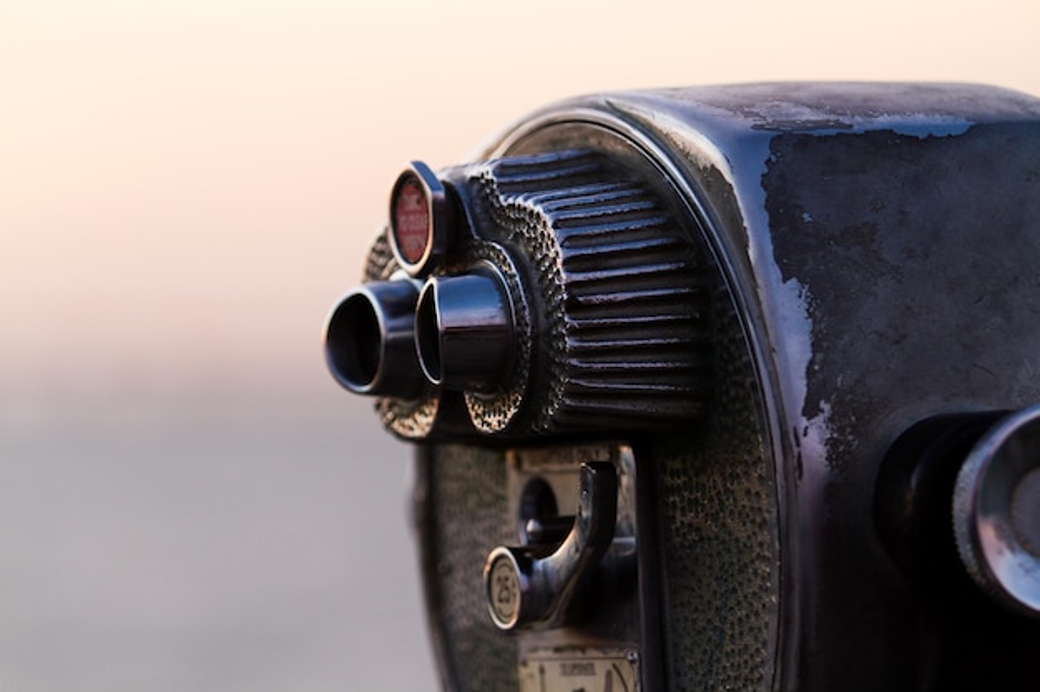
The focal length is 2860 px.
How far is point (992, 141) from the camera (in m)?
0.971
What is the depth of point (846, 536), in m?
0.917
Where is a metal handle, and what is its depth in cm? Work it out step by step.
Pixel: (559, 570)
Edges: (499, 628), (617, 475)
Size in the image = √((617 - 499)² + (628 - 475)²) = 193 px
Physical size ≈ 6.9 cm
Distance = focal length × physical size / size in the image = 2860 × 6.9 / 193 = 102.2 cm
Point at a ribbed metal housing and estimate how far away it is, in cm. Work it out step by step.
Pixel: (603, 292)
Edges: (547, 156), (660, 425)
Size in the image = √((660 - 547)² + (425 - 156)²) = 292 px
Physical size ≈ 9.9 cm
Distance = focal length × physical size / size in the image = 2860 × 9.9 / 292 = 97.0 cm
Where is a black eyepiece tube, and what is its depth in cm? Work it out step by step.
Pixel: (466, 331)
Edges: (466, 274), (466, 390)
Size in the image = 390 - 274 = 116 px
Physical size ≈ 4.0 cm
Distance = focal length × physical size / size in the image = 2860 × 4.0 / 116 = 98.6 cm
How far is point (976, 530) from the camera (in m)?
0.883
